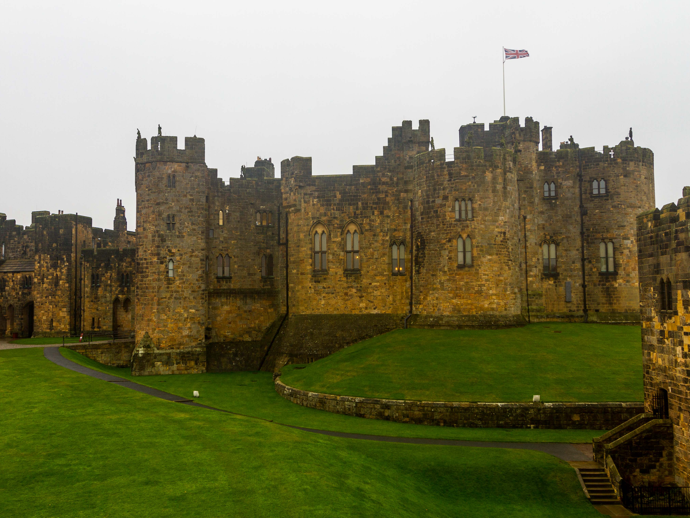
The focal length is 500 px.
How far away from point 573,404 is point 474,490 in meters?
7.64

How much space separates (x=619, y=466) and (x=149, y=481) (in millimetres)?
14345

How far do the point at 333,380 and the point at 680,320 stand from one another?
1559 cm

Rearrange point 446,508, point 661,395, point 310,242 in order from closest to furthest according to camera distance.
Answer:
point 446,508, point 661,395, point 310,242

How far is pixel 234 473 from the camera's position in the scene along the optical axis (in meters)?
12.3

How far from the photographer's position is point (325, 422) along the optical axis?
2199cm

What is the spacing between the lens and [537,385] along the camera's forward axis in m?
22.6

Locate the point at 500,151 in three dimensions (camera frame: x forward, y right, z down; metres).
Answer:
(31.73, 9.74, -6.79)

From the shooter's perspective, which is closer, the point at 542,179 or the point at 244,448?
the point at 244,448

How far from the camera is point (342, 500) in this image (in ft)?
38.4

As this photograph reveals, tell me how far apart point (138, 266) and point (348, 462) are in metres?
25.1

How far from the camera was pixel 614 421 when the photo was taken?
2069cm

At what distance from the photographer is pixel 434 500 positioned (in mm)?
14515

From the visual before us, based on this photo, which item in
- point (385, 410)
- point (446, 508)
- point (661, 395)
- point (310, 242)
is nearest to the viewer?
point (446, 508)

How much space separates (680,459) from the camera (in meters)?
16.3

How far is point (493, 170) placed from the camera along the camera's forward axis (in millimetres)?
31336

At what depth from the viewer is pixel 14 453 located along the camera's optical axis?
483 inches

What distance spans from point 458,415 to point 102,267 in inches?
1290

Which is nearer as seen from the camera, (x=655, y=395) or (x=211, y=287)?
(x=655, y=395)

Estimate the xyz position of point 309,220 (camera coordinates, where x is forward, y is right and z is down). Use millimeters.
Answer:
(35717, -2553, -2763)

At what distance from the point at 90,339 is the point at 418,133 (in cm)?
2771

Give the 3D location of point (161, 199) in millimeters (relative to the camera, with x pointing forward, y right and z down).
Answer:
(34966, -12945, -4218)

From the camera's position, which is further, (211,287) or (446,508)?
(211,287)
